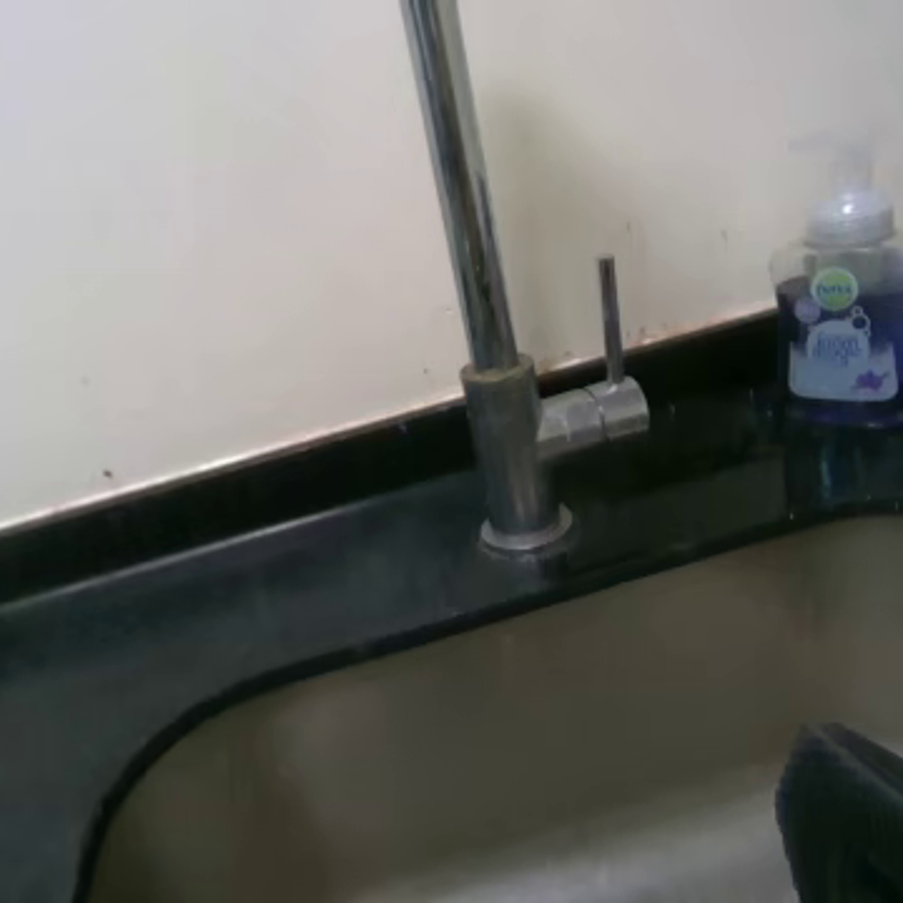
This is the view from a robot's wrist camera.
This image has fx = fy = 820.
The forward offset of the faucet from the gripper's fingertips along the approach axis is 310mm.
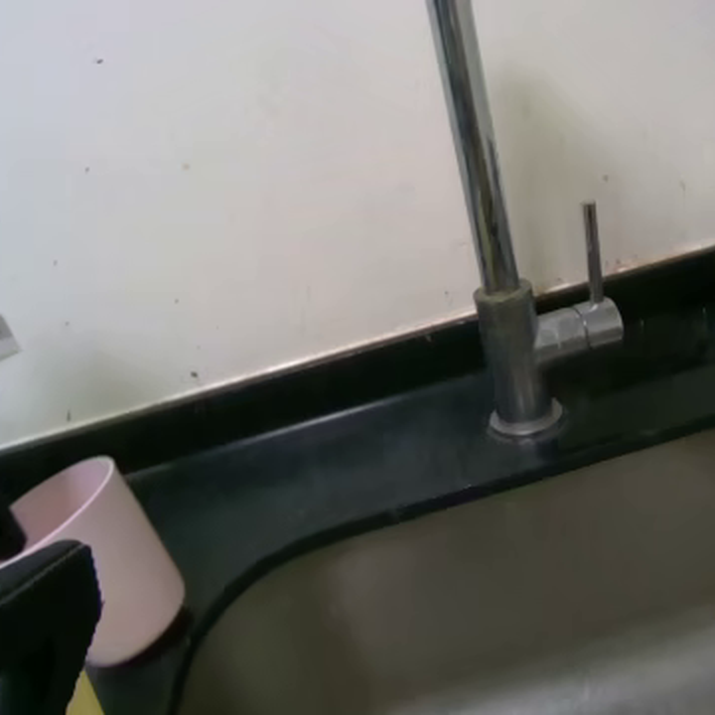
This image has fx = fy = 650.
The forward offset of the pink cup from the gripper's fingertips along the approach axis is 191mm.
